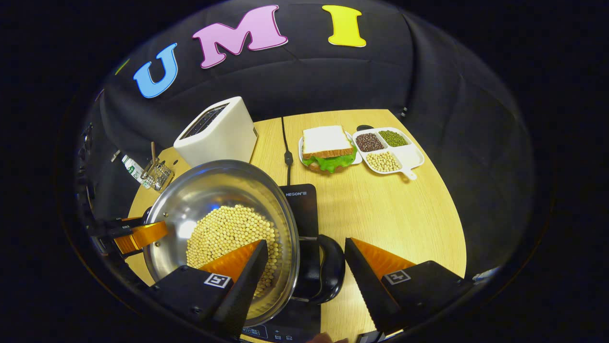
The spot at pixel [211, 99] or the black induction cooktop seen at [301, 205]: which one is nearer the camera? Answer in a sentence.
Checking the spot at pixel [211, 99] against the black induction cooktop seen at [301, 205], the one with less depth is the black induction cooktop seen at [301, 205].
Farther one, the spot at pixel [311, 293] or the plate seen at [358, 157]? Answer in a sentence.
Of the spot at pixel [311, 293] and the plate seen at [358, 157], the one farther from the camera is the plate seen at [358, 157].
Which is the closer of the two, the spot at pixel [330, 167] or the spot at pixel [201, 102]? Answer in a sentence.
Depth-wise, of the spot at pixel [330, 167] and the spot at pixel [201, 102], the nearer is the spot at pixel [330, 167].
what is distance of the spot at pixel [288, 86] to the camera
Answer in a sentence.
Looking through the camera, the spot at pixel [288, 86] is about 0.547 meters away.
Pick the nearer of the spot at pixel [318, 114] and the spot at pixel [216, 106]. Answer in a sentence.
Between the spot at pixel [318, 114] and the spot at pixel [216, 106], the one that comes first in depth is the spot at pixel [216, 106].
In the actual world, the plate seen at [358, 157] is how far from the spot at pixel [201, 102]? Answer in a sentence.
Going straight from the plate seen at [358, 157] to the spot at pixel [201, 102] covers 0.704 meters.
